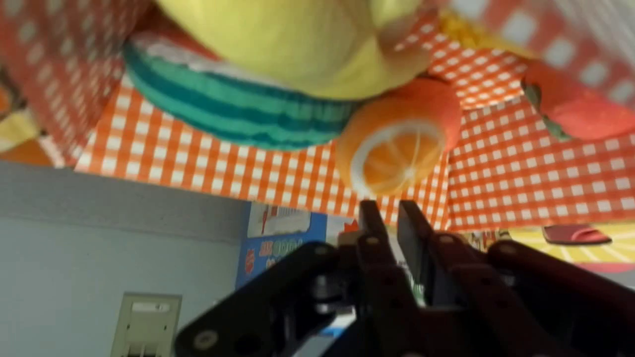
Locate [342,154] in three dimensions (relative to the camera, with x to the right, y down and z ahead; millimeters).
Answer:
(13, -13, 197)

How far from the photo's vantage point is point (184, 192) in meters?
0.486

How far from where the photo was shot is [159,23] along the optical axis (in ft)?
0.530

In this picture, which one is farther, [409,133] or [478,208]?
[478,208]

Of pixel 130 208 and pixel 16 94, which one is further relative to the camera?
pixel 130 208

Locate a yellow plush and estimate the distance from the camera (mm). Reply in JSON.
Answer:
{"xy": [287, 44], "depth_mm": 92}

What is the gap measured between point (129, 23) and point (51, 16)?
0.211ft

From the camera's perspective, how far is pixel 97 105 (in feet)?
0.544

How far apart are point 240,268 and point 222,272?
0.097 meters

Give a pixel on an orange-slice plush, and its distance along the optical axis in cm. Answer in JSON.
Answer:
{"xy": [391, 159], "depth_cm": 18.5}

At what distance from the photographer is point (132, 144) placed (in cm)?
18.4

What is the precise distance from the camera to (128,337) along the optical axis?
1.454ft

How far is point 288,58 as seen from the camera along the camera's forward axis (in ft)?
0.314

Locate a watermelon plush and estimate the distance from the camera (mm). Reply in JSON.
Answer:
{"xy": [232, 109], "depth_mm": 165}

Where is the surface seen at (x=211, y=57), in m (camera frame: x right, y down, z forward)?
(-0.046, -0.052, 0.156)

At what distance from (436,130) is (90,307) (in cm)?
44.9

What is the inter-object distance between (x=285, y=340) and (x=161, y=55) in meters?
0.126

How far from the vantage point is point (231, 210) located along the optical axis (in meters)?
0.507

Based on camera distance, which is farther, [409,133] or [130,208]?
[130,208]

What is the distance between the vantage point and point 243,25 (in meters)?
0.084

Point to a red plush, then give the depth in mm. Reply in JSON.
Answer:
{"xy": [581, 109], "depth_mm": 157}
